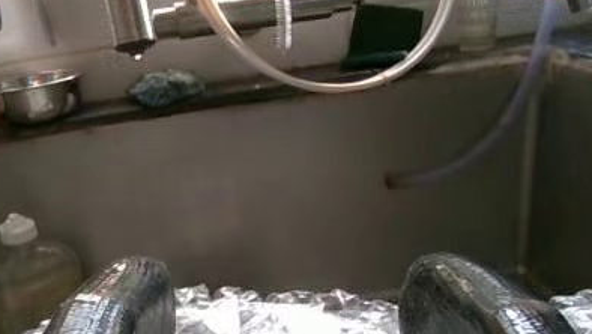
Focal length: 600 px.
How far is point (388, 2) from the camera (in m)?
0.56
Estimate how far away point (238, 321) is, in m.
0.12
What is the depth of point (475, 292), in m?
0.08
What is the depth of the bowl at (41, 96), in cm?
50.1
